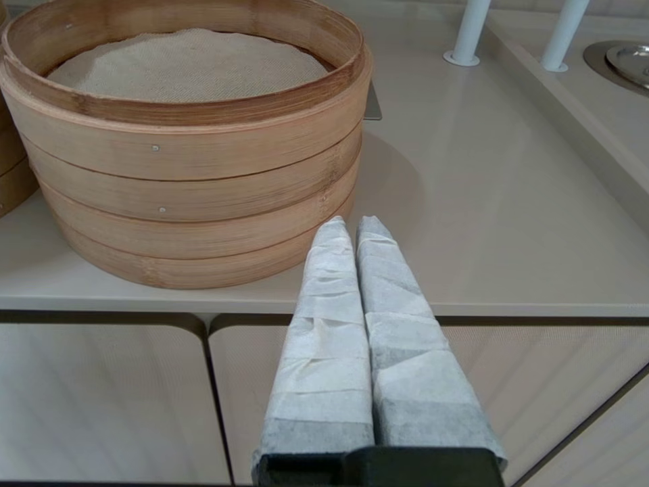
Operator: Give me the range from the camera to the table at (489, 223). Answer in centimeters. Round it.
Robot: 38 centimeters, roughly.
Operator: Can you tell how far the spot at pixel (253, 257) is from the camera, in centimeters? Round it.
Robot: The depth is 31 centimeters.
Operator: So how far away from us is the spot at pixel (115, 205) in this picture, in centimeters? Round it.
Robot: About 28 centimeters.
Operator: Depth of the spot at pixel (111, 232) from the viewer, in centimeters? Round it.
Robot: Depth: 30 centimeters.
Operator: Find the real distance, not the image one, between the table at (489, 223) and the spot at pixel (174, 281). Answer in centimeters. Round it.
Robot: Roughly 27 centimeters.
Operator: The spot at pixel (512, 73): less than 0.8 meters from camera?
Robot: Yes.
